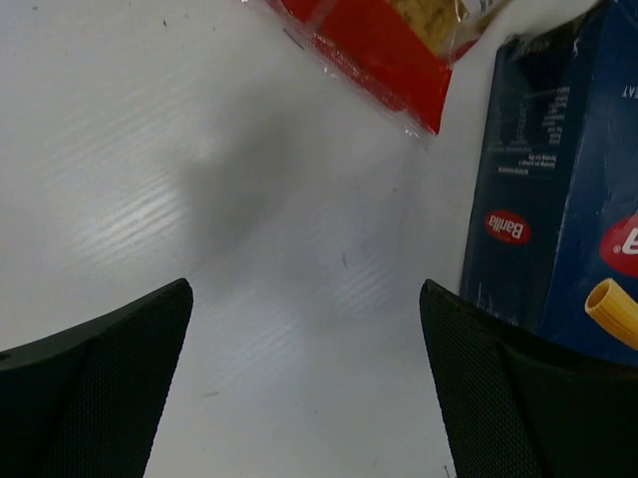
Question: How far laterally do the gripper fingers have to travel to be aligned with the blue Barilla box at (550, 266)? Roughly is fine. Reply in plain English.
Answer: Roughly 0.11m to the right.

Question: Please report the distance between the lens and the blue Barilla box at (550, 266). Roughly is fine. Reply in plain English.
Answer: Depth: 0.18m.

